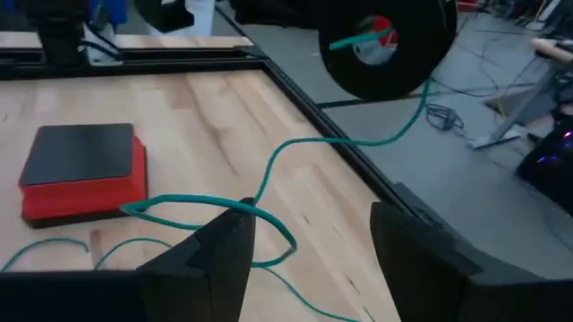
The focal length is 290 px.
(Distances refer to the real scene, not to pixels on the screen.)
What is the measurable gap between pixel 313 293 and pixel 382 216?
0.789 feet

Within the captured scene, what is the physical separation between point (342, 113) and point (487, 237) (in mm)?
1192

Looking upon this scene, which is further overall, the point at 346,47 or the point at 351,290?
the point at 351,290

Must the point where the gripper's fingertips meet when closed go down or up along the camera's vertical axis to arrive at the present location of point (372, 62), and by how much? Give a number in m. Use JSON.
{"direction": "up", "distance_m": 0.073}

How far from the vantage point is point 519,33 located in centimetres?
449.8

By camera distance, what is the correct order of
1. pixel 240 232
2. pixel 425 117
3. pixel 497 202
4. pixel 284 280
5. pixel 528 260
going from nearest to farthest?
pixel 240 232
pixel 284 280
pixel 528 260
pixel 497 202
pixel 425 117

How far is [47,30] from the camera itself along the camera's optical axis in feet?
1.427

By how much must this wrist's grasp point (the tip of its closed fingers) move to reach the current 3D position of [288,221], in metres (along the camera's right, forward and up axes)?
(-0.010, 0.254, -0.055)

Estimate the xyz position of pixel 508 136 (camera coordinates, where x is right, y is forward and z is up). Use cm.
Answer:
(185.9, 241.4, 22.1)

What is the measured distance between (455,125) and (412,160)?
828mm

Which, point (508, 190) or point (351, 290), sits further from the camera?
point (508, 190)

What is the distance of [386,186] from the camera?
429mm

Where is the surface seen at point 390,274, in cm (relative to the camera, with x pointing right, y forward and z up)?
(3.1, 8.8, -3.4)

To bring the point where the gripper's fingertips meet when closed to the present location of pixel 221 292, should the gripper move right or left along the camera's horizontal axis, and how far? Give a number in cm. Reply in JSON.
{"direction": "left", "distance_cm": 2.6}

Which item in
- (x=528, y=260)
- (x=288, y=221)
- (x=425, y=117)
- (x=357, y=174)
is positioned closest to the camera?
(x=288, y=221)

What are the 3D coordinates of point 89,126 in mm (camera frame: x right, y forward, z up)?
(-232, 336, 42)

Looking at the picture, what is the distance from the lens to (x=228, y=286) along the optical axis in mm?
73

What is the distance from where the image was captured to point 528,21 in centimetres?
434.9

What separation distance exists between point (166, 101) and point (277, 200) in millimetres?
273

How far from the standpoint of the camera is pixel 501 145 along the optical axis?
90.52 inches

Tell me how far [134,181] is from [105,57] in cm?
32.9

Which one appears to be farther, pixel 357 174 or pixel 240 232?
pixel 357 174

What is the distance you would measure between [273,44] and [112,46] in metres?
2.559

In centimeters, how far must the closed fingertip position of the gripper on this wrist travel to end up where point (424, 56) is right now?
9.6

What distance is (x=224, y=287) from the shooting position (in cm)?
6.9

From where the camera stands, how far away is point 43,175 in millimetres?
275

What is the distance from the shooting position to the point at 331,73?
0.174 m
